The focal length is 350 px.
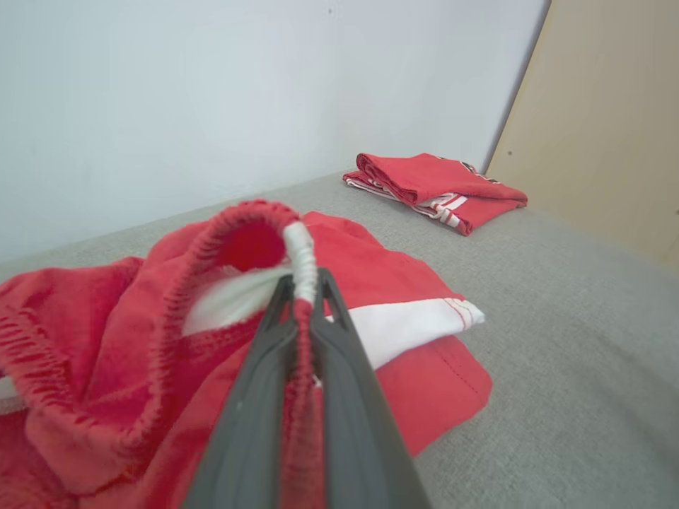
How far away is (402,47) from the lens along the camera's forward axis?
0.714 meters

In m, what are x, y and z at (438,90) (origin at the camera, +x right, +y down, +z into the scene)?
(0.240, -0.398, 0.870)

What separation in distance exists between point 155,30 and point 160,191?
0.670ft

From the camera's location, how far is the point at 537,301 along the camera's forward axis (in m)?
0.302

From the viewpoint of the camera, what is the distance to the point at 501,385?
0.217 m

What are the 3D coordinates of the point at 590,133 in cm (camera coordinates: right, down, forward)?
(74.7, -36.2, 109.1)

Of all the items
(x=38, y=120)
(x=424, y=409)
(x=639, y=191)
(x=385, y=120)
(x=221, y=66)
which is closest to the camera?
(x=424, y=409)

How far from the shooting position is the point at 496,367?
0.745 ft

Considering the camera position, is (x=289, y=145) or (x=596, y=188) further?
(x=596, y=188)

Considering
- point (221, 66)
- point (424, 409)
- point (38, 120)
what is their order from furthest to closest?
1. point (221, 66)
2. point (38, 120)
3. point (424, 409)

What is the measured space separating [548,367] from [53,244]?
539 mm

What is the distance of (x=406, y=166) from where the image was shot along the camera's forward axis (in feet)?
1.448

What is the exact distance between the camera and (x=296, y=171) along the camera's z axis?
661 millimetres

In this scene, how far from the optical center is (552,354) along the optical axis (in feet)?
0.825

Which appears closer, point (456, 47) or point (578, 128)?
point (456, 47)

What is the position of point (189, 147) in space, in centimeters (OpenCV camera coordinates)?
(-21.8, -15.8, 48.5)

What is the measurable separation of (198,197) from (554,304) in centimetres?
48.4

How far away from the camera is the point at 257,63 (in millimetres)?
506

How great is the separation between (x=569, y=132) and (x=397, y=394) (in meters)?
1.261

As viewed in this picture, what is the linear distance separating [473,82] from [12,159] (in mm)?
1020

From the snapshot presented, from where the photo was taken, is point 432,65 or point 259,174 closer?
point 259,174

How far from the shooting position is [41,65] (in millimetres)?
321

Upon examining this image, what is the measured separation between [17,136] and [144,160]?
0.143 metres
